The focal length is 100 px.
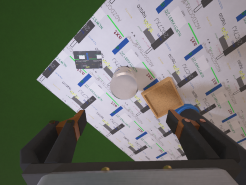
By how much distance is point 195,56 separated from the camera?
31.8 centimetres

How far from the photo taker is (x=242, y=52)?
12.44 inches

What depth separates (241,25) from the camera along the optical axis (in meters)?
0.289

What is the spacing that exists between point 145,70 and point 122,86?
14.6 centimetres

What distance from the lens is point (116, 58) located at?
0.317 metres

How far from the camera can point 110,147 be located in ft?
5.641

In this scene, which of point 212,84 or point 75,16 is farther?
point 75,16

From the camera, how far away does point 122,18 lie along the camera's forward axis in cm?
27.9

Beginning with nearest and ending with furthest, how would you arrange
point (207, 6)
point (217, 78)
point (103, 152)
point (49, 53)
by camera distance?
point (207, 6)
point (217, 78)
point (49, 53)
point (103, 152)

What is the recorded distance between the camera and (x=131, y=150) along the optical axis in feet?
1.528

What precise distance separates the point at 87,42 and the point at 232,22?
16.68 inches

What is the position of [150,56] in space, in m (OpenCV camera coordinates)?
(0.086, -0.115, 0.316)

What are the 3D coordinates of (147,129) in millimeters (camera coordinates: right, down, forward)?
(102, 155, 422)

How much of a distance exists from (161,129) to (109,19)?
43.5 cm

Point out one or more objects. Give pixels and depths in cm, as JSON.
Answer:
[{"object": "card", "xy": [88, 59], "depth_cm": 31.6}, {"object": "tray", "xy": [162, 97], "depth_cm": 36.6}, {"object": "can", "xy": [123, 83], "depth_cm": 22.1}]

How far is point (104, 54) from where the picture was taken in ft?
1.024

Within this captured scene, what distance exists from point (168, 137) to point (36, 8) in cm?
159.8

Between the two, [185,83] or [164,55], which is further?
[185,83]
